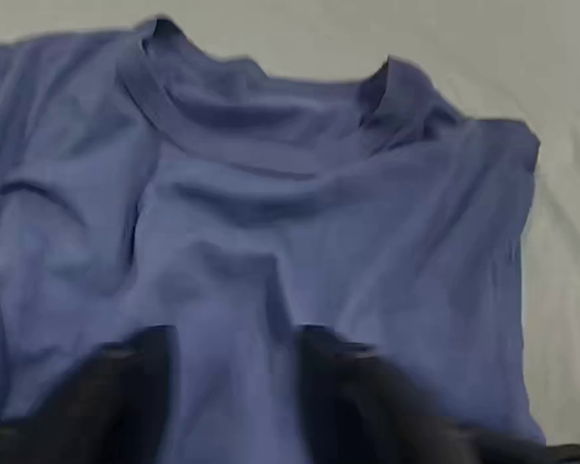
So how far away from us is the point at (185, 123) in this picture? Tell me briefly.
From the lens, the point at (185, 123) is about 200mm away.
Could you estimate how far the point at (361, 282) is from the camera? Answer in a sentence.
The estimated depth of the point at (361, 282) from the camera is 168mm.
How far apart, point to point, are the point at (457, 291) and the point at (307, 28)? Answer in a sentence.
As the crow flies, the point at (457, 291) to the point at (307, 28) is 217mm.
Which is the more faraway one, the point at (487, 200) or the point at (307, 28)? Answer in a sentence.
Measured from the camera, the farther of the point at (487, 200) and the point at (307, 28) is the point at (307, 28).
How much distance separates the camera from the point at (247, 4)? Tell me briefly.
The depth at the point at (247, 4) is 266mm.
How far is the point at (382, 332) from me, looking through this camera? Tell me briefly.
Measured from the camera, the point at (382, 332) is 161mm away.
Along the viewing direction, how far away is the point at (457, 291)? Answer in a sentence.
Seen from the camera, the point at (457, 291) lies at a depth of 199mm.
Kindly provide the distance between the point at (361, 282) and the point at (247, 4). Answer in a sentence.
In the real scene, the point at (361, 282) and the point at (247, 4) are separated by 237mm, point to point.
